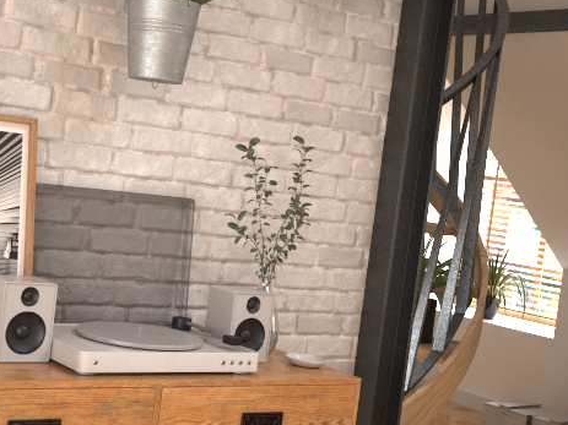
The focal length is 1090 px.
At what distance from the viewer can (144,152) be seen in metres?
2.95

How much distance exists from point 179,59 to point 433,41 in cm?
111

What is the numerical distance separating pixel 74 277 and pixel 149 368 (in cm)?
42

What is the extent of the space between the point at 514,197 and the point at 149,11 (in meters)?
6.10

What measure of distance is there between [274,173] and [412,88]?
0.53 meters

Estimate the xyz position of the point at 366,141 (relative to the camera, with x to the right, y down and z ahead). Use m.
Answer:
(0.25, -0.22, 3.44)

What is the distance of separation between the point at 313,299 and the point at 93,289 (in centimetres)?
79

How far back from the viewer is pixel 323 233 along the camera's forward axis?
337 centimetres

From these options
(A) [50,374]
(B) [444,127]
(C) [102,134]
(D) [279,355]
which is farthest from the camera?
(B) [444,127]

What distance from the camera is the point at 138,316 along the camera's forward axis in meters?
2.95

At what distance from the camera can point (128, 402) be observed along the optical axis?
2.47 meters

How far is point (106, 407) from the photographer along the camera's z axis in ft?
7.98

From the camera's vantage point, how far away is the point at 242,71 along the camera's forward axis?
312 cm

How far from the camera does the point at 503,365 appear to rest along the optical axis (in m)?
7.66

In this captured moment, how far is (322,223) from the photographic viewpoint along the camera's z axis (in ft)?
11.1

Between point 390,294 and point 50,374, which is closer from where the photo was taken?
point 50,374

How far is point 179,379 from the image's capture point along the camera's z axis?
8.41ft

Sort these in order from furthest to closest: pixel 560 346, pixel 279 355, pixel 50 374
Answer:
pixel 560 346
pixel 279 355
pixel 50 374

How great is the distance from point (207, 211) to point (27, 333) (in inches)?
30.3

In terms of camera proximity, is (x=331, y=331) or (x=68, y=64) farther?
(x=331, y=331)

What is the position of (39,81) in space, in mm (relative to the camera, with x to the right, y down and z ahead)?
(-624, -336, 2742)

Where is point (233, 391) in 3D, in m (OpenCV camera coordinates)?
(-0.12, 0.44, 2.65)
